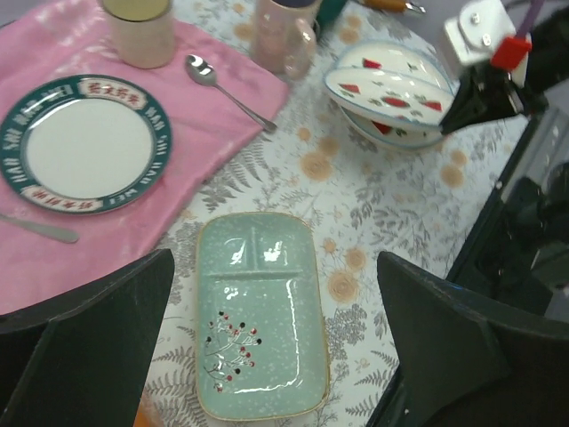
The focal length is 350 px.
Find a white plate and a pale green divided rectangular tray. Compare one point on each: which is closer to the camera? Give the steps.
White plate: at (402, 101), depth ≈ 50.2 cm
Pale green divided rectangular tray: at (263, 366), depth ≈ 36.2 cm
Compare the depths: 36.2 < 50.2
Closer to the camera: pale green divided rectangular tray
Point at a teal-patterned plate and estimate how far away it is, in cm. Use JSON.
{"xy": [85, 140], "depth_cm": 43.7}
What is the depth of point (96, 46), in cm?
48.9
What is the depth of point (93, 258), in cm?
39.0
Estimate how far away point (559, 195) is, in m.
0.415
